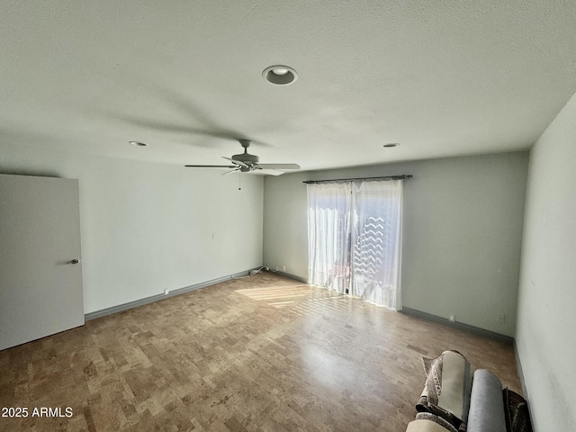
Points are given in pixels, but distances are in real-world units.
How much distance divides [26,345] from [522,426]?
15.9ft

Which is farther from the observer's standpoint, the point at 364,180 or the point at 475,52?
the point at 364,180

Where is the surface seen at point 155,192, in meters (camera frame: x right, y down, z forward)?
(-2.24, -0.40, 3.82)

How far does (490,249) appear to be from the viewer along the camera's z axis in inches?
113

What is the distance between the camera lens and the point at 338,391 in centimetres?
206

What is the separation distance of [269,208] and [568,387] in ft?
16.0

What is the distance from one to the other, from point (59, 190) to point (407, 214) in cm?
479

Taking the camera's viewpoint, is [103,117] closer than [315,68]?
No

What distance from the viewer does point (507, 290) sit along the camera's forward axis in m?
2.79

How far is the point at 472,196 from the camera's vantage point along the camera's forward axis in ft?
9.77

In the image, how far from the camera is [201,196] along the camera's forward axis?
14.5ft

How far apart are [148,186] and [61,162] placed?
1.04 metres

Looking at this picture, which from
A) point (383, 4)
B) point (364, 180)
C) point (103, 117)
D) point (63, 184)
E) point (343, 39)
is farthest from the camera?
point (364, 180)

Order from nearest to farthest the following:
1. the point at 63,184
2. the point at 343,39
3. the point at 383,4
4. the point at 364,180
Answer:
the point at 383,4 < the point at 343,39 < the point at 63,184 < the point at 364,180

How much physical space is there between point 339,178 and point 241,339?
10.1 ft

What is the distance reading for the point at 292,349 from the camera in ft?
8.71

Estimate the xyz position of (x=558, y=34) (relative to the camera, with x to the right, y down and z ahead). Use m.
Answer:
(1.02, -0.68, 0.85)

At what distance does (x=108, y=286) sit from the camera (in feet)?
11.1

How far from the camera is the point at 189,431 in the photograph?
1678 millimetres

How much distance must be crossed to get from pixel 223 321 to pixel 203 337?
1.33 ft

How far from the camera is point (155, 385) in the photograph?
82.4 inches

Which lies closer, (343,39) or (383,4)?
(383,4)

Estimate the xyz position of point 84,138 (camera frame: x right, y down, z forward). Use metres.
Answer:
(-2.13, -0.81, 2.36)
